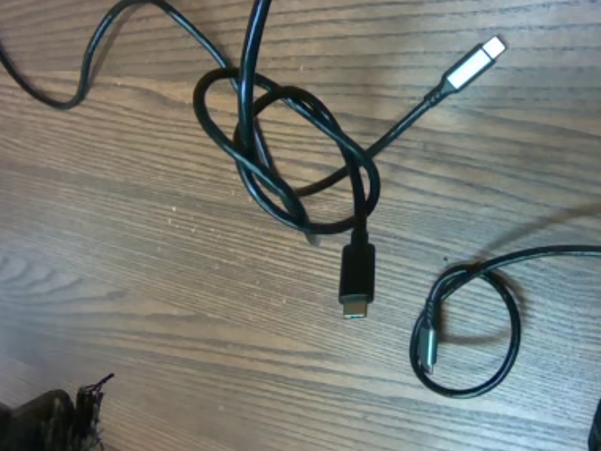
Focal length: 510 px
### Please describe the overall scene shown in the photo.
Several dark cables with metal-tipped connectors lie on a surface with a wood-grain pattern. Some of the cables are tangled together near the middle, while another is curled at the right. Dark objects are partly visible at the lower corners of the view.

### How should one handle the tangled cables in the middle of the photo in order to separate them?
Loosen the loops gently and feed the ends back through them, rather than pulling hard on the connectors.

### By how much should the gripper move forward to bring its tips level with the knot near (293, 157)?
Close to 213 mm.

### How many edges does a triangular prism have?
Nine edges.

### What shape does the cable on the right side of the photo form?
A rounded loop.

